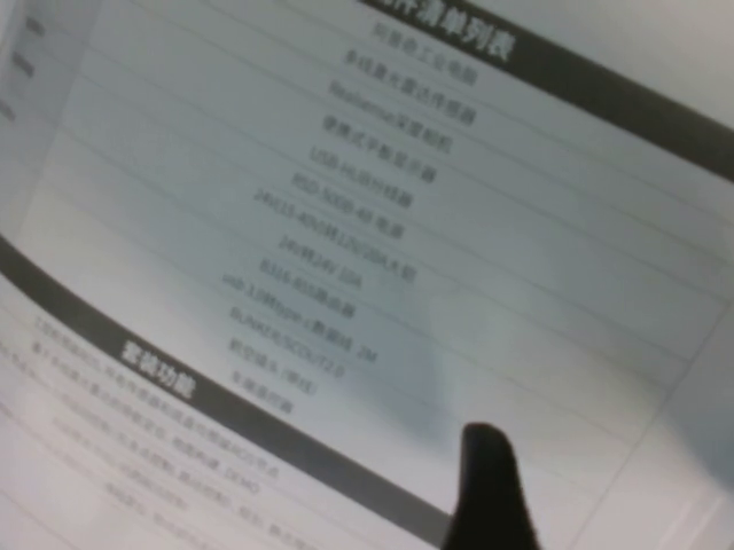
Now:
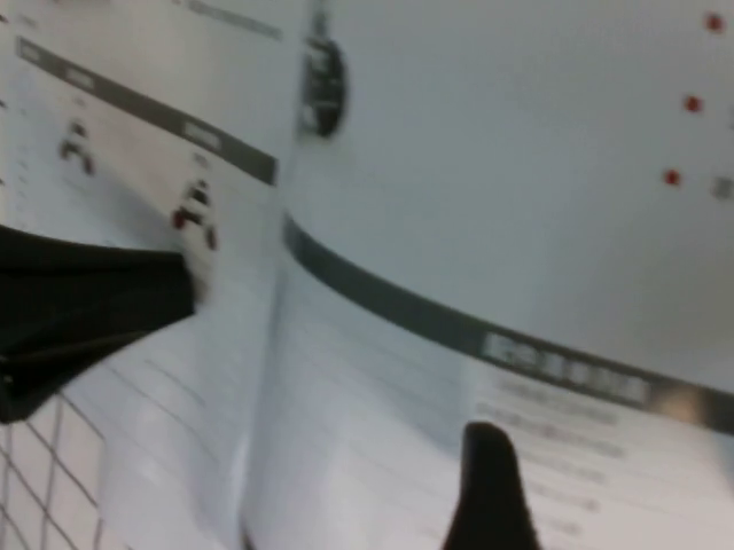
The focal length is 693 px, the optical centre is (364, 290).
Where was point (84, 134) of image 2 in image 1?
out of view
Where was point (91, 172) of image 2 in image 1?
out of view
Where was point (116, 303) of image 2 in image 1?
out of view
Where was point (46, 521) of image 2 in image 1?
out of view
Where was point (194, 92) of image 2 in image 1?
out of view
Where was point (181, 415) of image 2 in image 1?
out of view
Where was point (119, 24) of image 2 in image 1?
out of view
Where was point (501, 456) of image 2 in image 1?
on the gripper
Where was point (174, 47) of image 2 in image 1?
out of view
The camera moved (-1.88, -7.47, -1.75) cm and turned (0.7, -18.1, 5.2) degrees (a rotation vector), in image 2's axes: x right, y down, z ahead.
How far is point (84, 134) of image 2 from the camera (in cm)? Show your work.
Same point in image 1: out of view, so can't triangulate
Depth by eye ≈ 29.0 cm
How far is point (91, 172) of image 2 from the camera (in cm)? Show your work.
Same point in image 1: out of view, so can't triangulate
Depth by eye ≈ 29.1 cm
